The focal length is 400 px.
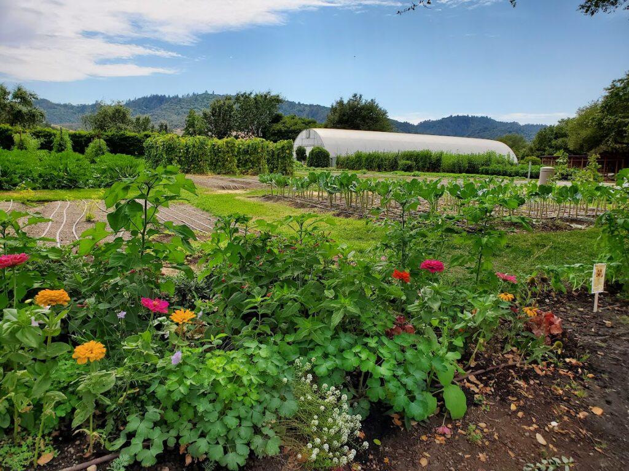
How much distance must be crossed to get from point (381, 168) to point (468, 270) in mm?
23367

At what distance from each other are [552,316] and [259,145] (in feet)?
56.1

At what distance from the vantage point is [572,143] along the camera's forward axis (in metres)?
34.3

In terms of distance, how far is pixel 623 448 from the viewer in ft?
5.97

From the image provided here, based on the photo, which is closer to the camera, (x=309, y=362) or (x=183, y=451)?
(x=183, y=451)

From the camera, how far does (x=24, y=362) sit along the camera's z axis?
4.71 feet

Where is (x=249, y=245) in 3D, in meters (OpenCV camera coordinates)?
(-0.37, 0.06, 2.31)

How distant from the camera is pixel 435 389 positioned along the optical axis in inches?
84.1

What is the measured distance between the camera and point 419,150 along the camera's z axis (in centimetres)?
3133

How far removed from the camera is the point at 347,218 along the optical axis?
762cm

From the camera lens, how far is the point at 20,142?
65.6 ft

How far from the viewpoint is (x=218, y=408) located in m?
1.53

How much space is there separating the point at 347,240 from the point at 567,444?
394 cm

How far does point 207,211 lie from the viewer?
8.30m

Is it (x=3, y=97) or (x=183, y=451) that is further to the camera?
(x=3, y=97)

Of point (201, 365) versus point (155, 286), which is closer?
point (201, 365)

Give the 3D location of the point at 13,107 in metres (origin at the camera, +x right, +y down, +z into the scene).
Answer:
(-29.45, -12.55, 39.34)

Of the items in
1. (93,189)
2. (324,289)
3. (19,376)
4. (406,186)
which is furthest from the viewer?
(93,189)

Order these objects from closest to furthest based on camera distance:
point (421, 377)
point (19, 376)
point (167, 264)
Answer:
point (19, 376) → point (421, 377) → point (167, 264)

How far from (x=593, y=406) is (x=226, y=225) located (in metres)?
2.16

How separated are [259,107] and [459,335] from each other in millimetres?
49621

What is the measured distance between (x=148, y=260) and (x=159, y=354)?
43 cm

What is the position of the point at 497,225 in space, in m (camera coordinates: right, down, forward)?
(3.02, -0.16, 6.62)
